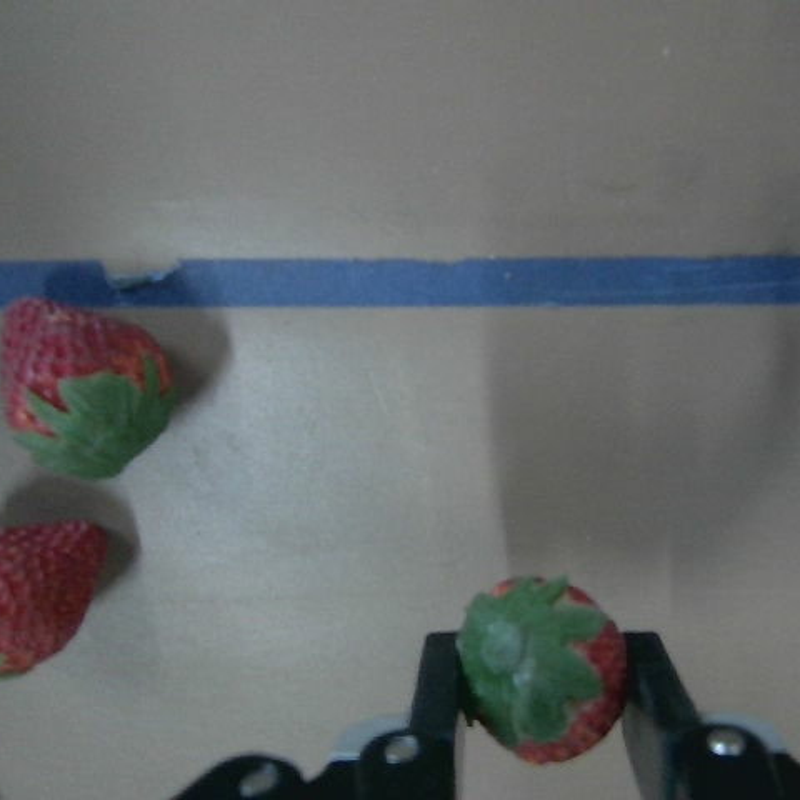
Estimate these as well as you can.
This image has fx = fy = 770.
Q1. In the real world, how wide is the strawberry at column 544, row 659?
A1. about 28 millimetres

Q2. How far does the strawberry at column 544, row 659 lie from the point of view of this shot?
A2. about 125 millimetres

